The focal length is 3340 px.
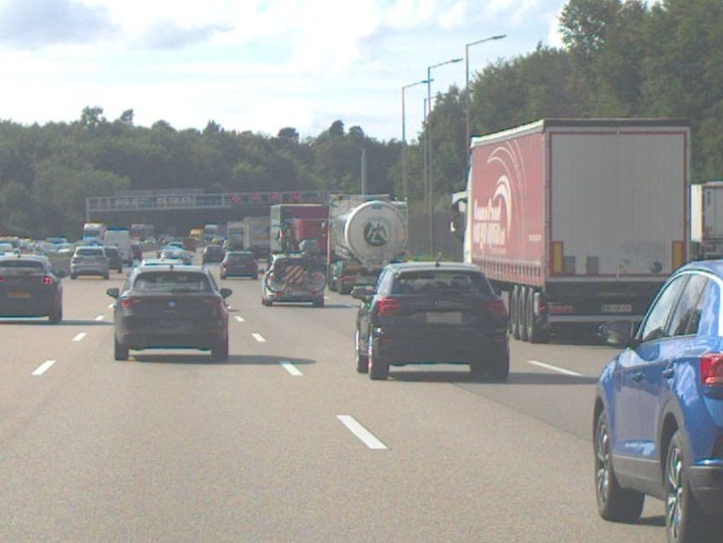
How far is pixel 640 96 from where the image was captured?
5722cm

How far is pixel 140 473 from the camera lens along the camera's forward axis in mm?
23823

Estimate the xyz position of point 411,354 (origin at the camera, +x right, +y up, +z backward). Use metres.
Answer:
(0.63, -1.03, -42.18)

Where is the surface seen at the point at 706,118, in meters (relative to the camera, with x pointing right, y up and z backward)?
(5.86, 2.57, -57.20)

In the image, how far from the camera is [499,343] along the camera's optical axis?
134 ft

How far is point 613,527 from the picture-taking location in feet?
63.1

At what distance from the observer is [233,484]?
895 inches

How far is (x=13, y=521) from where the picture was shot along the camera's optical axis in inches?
764

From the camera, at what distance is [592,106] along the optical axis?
2251 inches

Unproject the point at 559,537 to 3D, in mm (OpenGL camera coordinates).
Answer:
(1082, -1449, -18373)

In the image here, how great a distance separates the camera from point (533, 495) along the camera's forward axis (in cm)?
2178

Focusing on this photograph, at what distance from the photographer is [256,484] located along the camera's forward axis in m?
22.8
